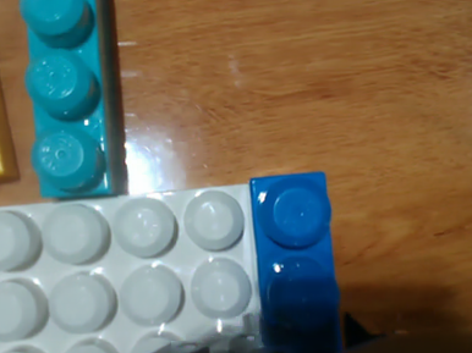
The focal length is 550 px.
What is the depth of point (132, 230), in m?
0.243
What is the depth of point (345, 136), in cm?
28.4
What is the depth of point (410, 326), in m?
0.281
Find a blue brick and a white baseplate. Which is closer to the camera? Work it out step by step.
Blue brick: pixel (291, 203), depth ≈ 20.7 cm
White baseplate: pixel (122, 314), depth ≈ 25.3 cm
Comparison: 20.7 < 25.3
Closer to the camera: blue brick
